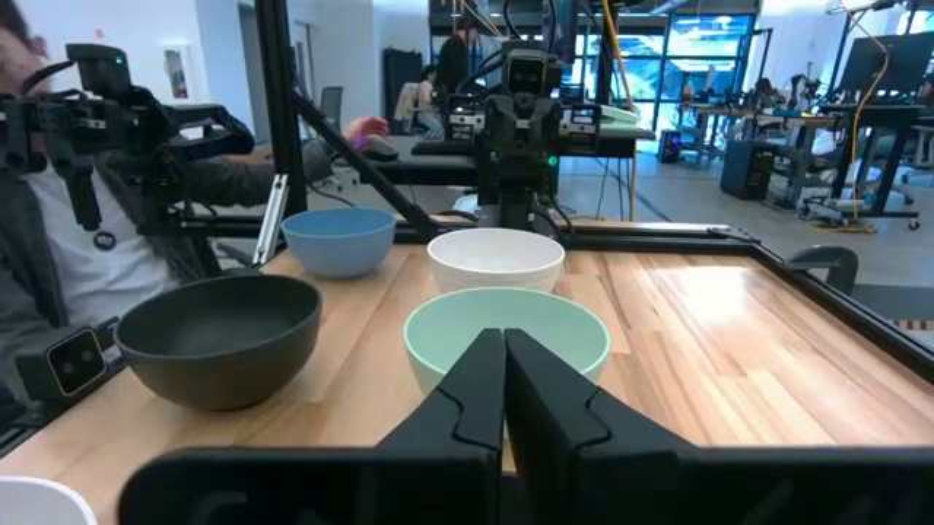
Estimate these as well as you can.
Along the line the hand is pointing, how far ahead of the fingertips does the black bowl seen at (215, 340) lie? Measure in cm. Roughly is fine. Number only. 29
How far left/right must the TCP travel to sit in line with the black bowl seen at (215, 340)? Measure in cm. Roughly is fine. Number only. Count right as positive. -24
Operator question: is the mint green bowl seen at (445, 323) to the gripper's left in this view? Answer yes or no. Yes.
How far should the end effector advance along its axis to be level with the mint green bowl seen at (445, 323)? Measure in cm. Roughly is fine. Number only. 26
